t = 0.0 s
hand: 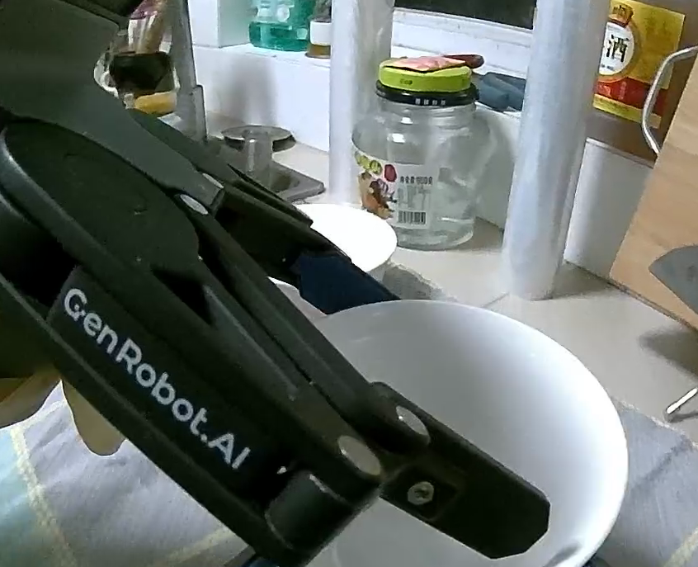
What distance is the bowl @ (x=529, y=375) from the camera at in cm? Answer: 17.2 cm
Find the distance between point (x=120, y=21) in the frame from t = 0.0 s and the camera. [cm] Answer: 15.6 cm
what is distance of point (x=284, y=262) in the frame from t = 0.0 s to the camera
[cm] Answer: 19.3 cm
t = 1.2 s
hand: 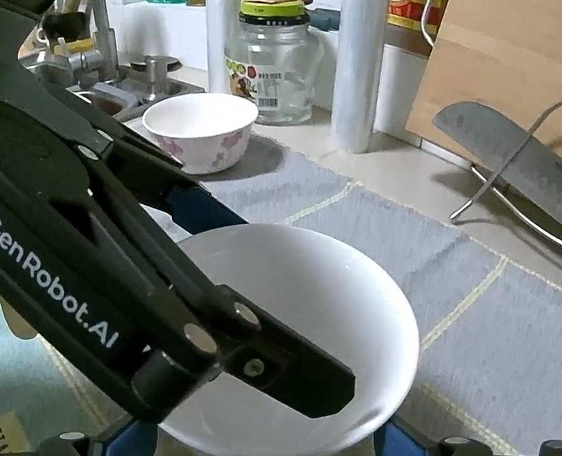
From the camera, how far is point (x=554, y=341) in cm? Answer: 28.0 cm
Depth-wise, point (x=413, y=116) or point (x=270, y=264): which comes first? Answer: point (x=270, y=264)
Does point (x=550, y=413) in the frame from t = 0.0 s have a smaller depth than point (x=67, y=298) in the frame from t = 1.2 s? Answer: no
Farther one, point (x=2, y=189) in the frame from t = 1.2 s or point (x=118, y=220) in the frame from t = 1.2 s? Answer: point (x=118, y=220) in the frame from t = 1.2 s
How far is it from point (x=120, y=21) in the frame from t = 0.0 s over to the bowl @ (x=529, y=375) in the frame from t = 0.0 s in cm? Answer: 15.8 cm
